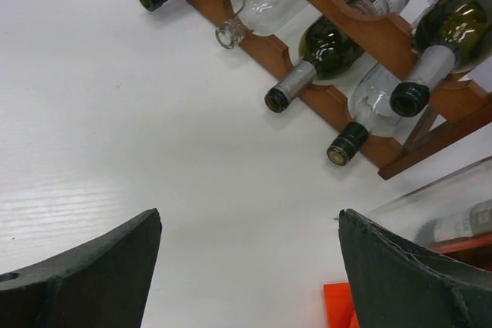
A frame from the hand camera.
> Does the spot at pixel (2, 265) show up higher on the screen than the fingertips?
no
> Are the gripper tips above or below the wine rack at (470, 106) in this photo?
below
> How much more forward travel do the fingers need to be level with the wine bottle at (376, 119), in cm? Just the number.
22.0
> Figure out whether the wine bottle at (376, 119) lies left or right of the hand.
right
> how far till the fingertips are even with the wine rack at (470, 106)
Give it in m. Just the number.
0.159
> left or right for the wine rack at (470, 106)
right
